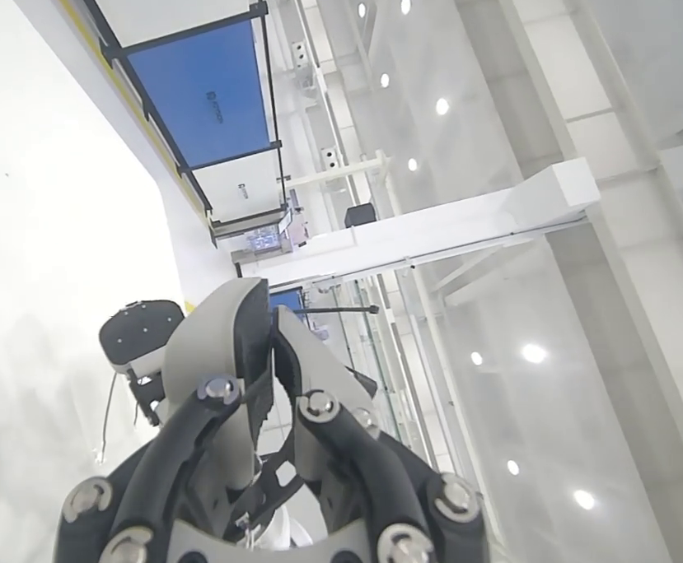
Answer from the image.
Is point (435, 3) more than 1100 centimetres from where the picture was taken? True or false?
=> False
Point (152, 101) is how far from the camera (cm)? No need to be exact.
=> Roughly 229 centimetres
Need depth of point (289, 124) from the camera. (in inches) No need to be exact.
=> Roughly 214 inches
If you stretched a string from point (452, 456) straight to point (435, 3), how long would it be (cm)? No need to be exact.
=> Roughly 572 centimetres
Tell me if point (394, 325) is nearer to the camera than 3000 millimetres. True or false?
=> False
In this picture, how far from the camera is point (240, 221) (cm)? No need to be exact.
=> Roughly 439 centimetres
